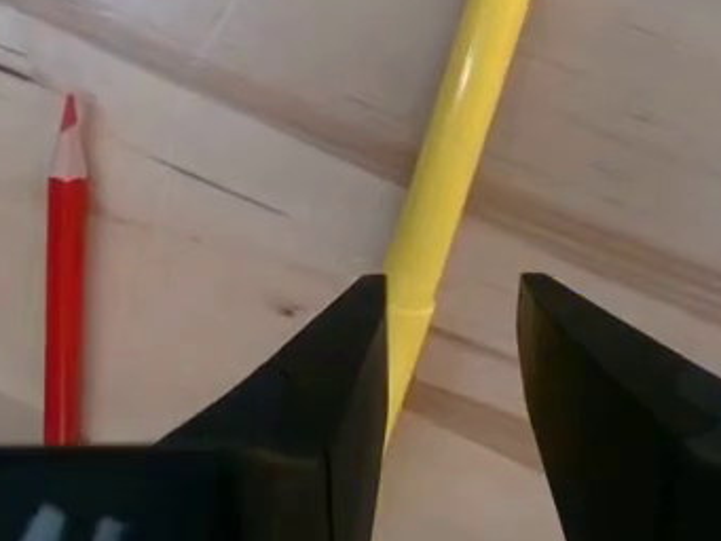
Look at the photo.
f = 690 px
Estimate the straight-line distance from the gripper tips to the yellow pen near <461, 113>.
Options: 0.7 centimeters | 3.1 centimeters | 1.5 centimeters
3.1 centimeters
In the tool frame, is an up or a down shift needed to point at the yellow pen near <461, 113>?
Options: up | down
up
